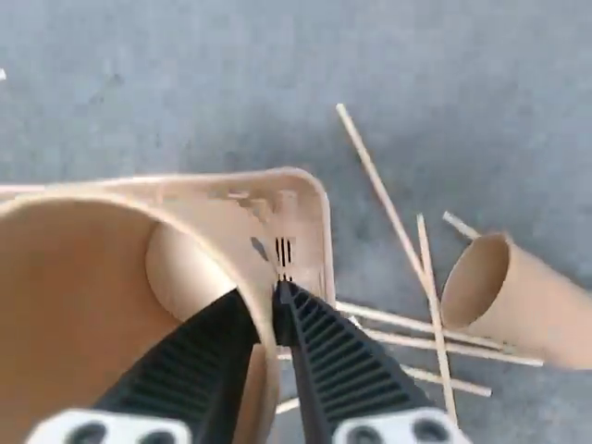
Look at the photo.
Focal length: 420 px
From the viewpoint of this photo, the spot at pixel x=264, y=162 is 327 mm away.
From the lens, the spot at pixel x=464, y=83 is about 328 mm away.
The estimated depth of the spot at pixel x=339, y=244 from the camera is 318 mm.
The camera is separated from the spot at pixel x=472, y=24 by 334 mm.
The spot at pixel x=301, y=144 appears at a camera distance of 328 mm.
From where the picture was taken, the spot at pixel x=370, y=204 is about 320 mm away.
